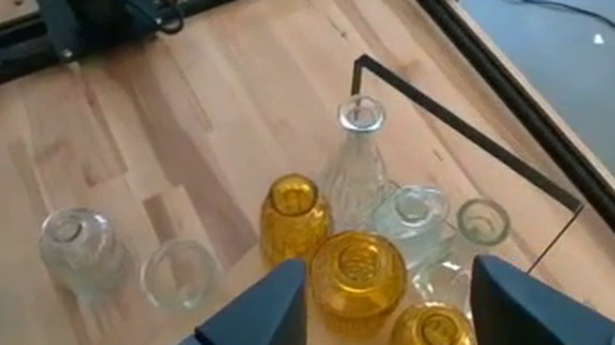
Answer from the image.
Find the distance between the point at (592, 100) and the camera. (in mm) The point at (592, 100) sits about 1732mm away.
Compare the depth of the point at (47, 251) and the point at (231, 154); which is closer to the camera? Should be the point at (47, 251).
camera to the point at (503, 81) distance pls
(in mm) The depth is 661mm.
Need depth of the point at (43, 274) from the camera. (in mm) Somewhere near 564mm.
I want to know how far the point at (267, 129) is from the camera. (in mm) Around 645mm.
